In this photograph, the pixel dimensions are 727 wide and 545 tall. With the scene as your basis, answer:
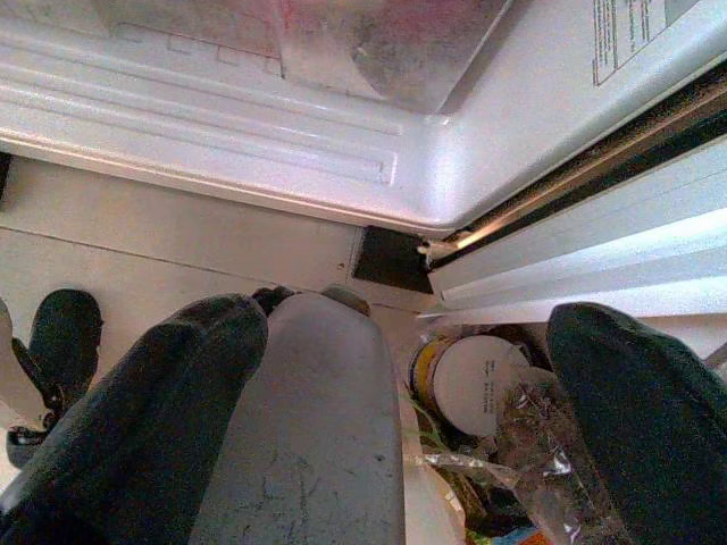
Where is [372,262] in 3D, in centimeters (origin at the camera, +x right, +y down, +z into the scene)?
(0.8, -0.7, 54.9)

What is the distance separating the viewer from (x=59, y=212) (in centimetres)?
54.1

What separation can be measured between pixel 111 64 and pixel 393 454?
1.443ft

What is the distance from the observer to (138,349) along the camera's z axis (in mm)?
69

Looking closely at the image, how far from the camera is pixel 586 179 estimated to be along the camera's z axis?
0.241 meters

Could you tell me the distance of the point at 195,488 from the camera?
2.83 inches

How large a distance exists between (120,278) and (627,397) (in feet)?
1.885

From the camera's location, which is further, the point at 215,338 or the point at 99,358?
the point at 99,358

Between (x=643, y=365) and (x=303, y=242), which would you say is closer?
(x=643, y=365)

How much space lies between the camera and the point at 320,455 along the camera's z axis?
0.108 m

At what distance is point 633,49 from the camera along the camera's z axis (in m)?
0.194

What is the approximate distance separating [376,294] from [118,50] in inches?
14.50

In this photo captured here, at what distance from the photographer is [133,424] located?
5.9cm

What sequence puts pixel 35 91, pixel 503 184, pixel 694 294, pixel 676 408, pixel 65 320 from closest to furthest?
pixel 676 408 → pixel 694 294 → pixel 503 184 → pixel 35 91 → pixel 65 320

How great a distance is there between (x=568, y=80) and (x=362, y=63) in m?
0.218

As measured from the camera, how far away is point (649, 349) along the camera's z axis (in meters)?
0.074

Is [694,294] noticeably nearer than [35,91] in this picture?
Yes

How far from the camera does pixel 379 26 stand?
396 millimetres

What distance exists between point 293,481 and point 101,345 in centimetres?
54.2

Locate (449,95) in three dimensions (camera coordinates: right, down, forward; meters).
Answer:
(0.076, -0.157, 0.416)

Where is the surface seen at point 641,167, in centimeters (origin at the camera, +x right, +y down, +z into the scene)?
(11.9, -4.3, 19.7)

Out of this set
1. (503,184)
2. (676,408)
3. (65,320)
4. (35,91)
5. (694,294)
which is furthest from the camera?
(65,320)

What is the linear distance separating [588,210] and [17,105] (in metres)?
0.504
